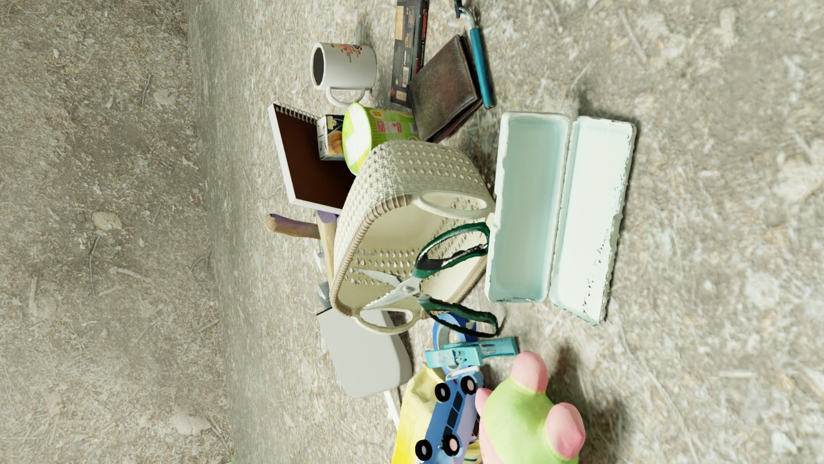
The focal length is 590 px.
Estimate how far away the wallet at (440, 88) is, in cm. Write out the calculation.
Edges: (458, 35), (421, 140)
Physical size ≈ 14.5 cm
Size in the image = √((458 − 421)² + (140 − 35)²) = 111 px
Distance from the camera = focal length × physical size / size in the image = 590 × 14.5 / 111 = 77.1 cm
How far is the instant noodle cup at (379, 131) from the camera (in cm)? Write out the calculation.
Edges: (341, 138), (419, 138)
Physical size ≈ 10.9 cm
Size in the image = 419 − 341 = 78 px
Distance from the camera = focal length × physical size / size in the image = 590 × 10.9 / 78 = 82.4 cm
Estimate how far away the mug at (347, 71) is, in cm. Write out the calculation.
Edges: (311, 73), (376, 73)
Physical size ≈ 10.9 cm
Size in the image = 376 − 311 = 65 px
Distance from the camera = focal length × physical size / size in the image = 590 × 10.9 / 65 = 98.9 cm
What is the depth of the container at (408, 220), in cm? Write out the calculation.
Edges: (402, 140), (402, 332)
Physical size ≈ 24.0 cm
Size in the image = 332 − 140 = 192 px
Distance from the camera = focal length × physical size / size in the image = 590 × 24.0 / 192 = 73.8 cm
